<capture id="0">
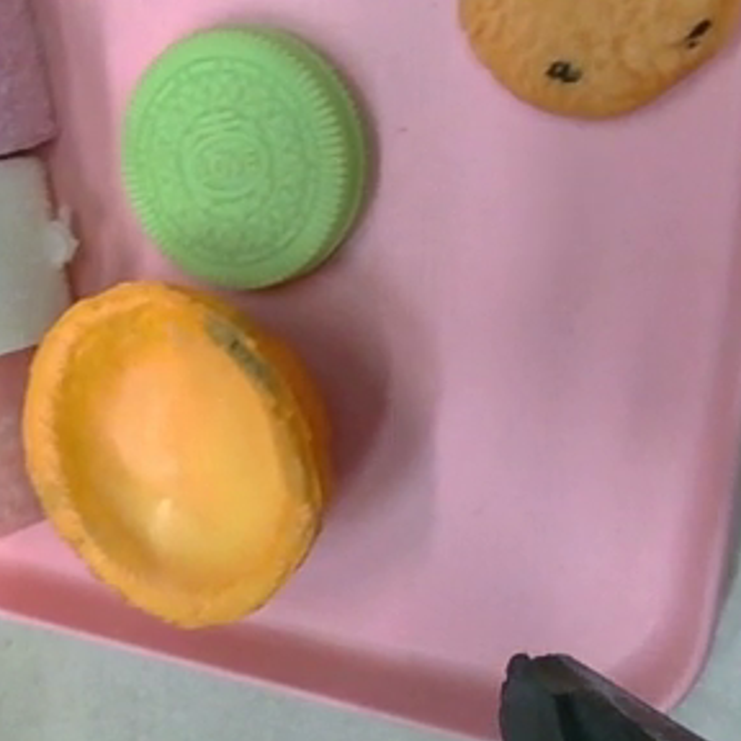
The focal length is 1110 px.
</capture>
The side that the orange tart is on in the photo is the left.
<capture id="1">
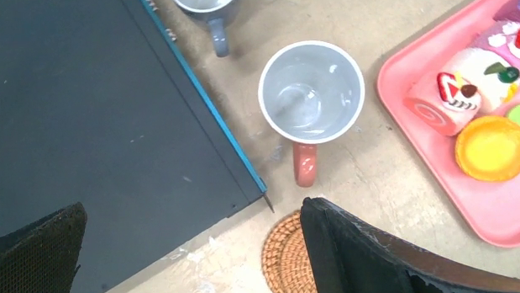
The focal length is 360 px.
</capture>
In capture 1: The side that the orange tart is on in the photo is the right.
